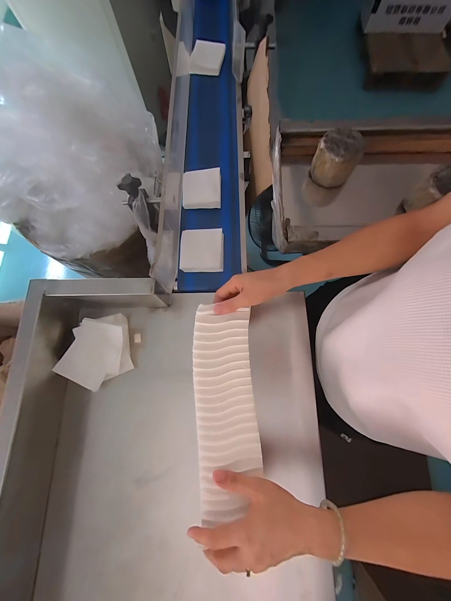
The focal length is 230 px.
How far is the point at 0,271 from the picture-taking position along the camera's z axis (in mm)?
1528

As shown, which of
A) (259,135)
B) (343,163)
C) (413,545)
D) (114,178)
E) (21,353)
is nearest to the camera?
(413,545)

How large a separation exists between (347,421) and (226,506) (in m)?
0.244

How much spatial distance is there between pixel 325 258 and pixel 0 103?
909mm

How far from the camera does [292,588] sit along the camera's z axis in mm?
372

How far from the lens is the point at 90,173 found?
63.6 centimetres

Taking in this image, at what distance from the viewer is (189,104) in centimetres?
70.1

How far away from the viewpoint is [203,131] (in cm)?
68.6

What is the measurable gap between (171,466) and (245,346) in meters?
0.269

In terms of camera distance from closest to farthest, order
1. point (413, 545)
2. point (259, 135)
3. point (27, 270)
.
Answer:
point (413, 545) → point (259, 135) → point (27, 270)

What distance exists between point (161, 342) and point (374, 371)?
379 millimetres

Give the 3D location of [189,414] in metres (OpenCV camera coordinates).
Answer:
(-0.070, 0.222, 0.443)

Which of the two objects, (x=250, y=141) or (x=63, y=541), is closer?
(x=63, y=541)

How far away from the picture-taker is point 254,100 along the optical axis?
0.618 metres

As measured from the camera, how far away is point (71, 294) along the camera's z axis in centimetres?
41.0

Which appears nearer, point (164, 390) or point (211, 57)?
point (164, 390)

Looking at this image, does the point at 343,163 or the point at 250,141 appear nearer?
the point at 343,163

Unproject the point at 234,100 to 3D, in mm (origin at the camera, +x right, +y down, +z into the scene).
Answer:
(28, -591, 674)

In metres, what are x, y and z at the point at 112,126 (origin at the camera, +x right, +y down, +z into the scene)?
(-0.369, -0.569, 0.746)

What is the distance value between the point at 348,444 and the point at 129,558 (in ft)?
1.477

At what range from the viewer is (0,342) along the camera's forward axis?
815 mm

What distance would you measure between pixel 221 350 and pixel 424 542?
0.325 metres

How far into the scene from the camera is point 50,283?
416 mm
